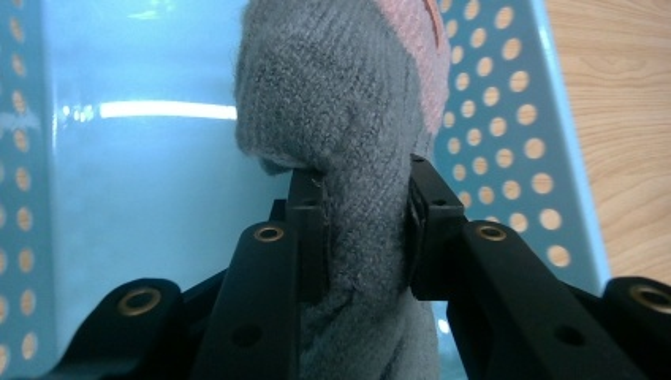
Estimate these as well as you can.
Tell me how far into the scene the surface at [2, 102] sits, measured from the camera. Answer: Relative to the camera, the surface at [2, 102] sits at a depth of 12.5 centimeters.
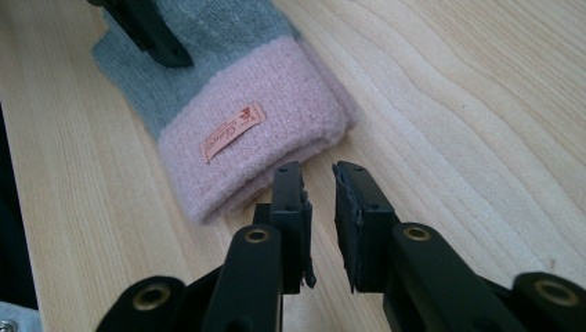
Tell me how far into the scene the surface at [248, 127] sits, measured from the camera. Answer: Relative to the camera, the surface at [248, 127] sits at a depth of 13.2 centimeters.
